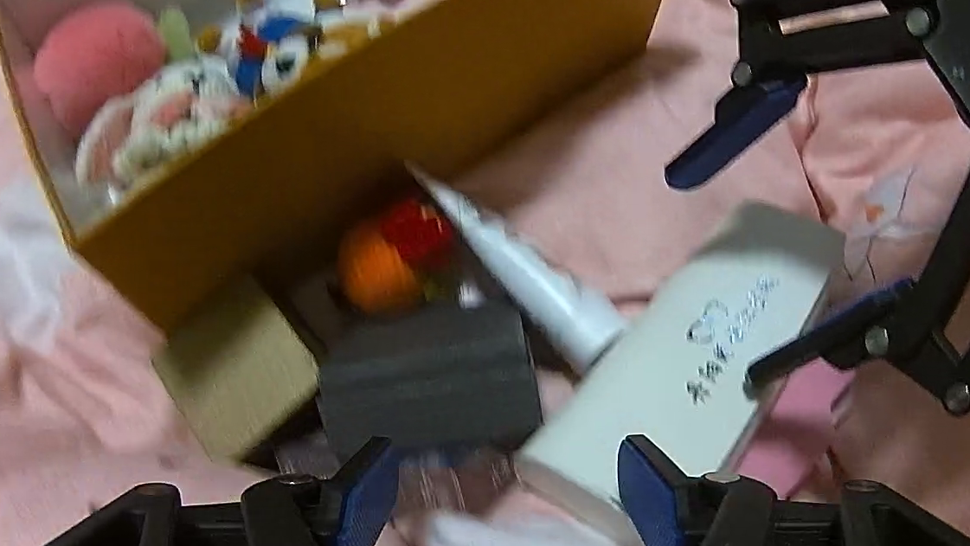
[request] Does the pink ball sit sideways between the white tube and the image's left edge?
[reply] yes
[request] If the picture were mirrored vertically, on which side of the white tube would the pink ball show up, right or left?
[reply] left
